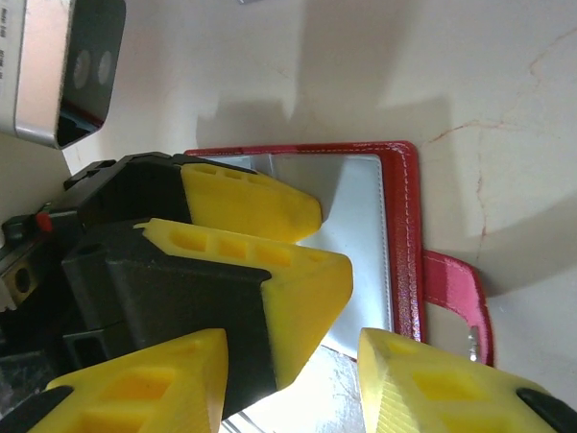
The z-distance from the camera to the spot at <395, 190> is 13.7 centimeters.
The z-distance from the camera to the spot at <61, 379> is 6.6 centimeters.
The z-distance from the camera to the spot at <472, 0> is 10.4 centimeters.
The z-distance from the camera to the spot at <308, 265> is 10.6 centimeters.
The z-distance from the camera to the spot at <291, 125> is 17.1 centimeters.
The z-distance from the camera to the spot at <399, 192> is 13.5 centimeters.
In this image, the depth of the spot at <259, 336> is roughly 9.4 centimeters.
